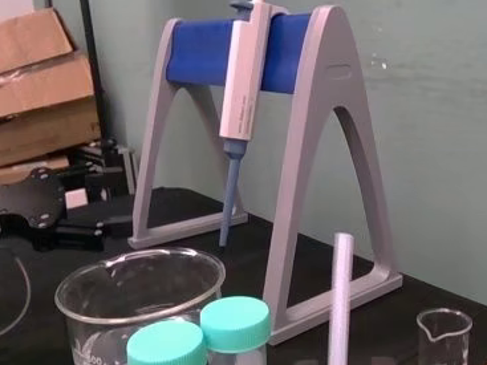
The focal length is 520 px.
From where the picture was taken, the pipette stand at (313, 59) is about 41.0 centimetres away.
